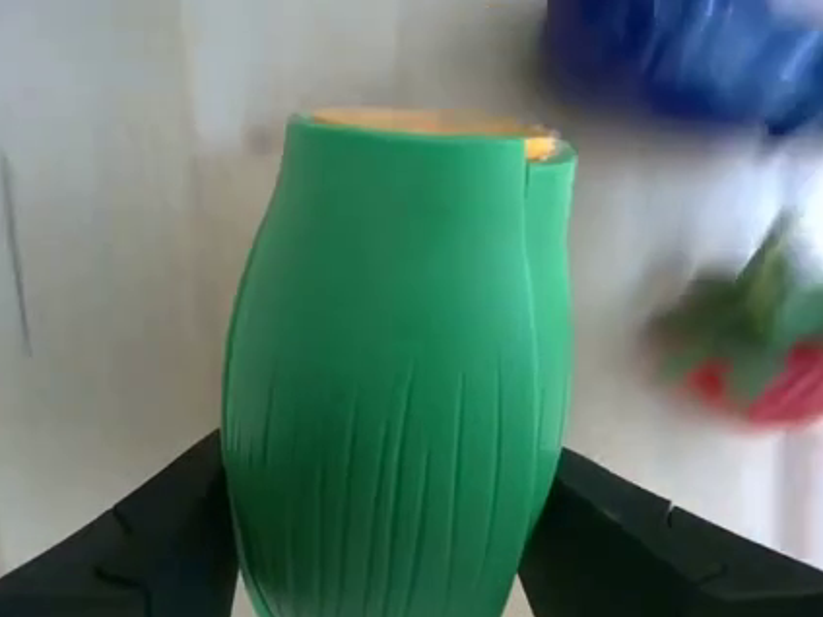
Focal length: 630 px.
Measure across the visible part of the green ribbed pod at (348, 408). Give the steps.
Real size ≈ 4.2 cm
Edges: (224, 396), (562, 429)
Apparent size = √((562 - 224)² + (429 - 396)²) = 340 px
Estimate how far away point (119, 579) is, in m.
0.058
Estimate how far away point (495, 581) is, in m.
0.078
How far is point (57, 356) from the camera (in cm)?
12.1
